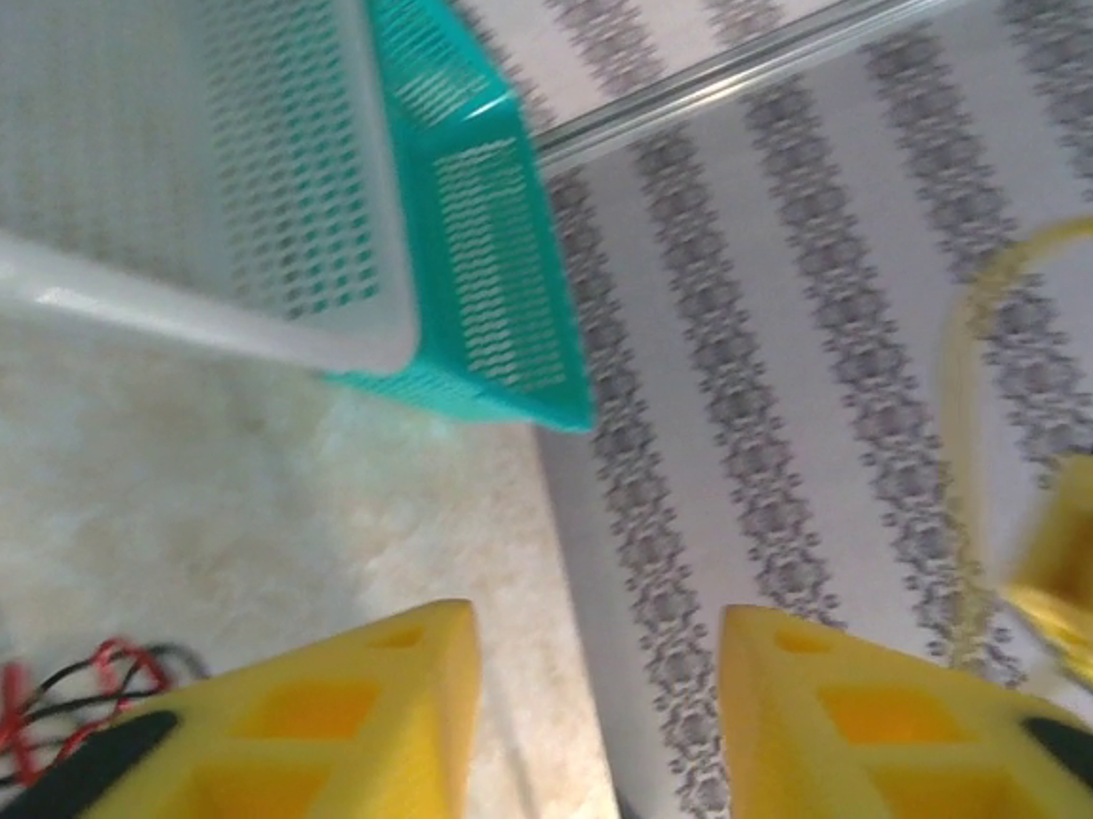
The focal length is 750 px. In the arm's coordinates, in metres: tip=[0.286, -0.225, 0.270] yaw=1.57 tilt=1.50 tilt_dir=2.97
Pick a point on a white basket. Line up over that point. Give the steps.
White basket: at (196, 181)
Where the gripper would land: left of the image
Offset right in the image ≈ -0.015 m, ignoring height (the point only appears right of the landing spot because of the viewpoint)
Offset up in the image ≈ 0.338 m
Image right, in the arm's axes = (cos(yaw), sin(yaw)) = (cos(1.57), sin(1.57)) = (0.001, 1.000)
Image up, in the arm's axes = (-sin(yaw), cos(yaw)) = (-1.000, 0.001)
Move = offset right * image right + offset up * image up = -0.015 * (0.001, 1.000) + 0.338 * (-1.000, 0.001) = (-0.338, -0.015) m
Target = tip + move = (0.286, -0.225) + (-0.338, -0.015) = (-0.052, -0.240) m
Distance to move = sqrt((-0.338)^2 + (-0.015)^2) = 0.338 m
Lined up before the move (within 0.02 m)? 0.338 >= 0.02, so no
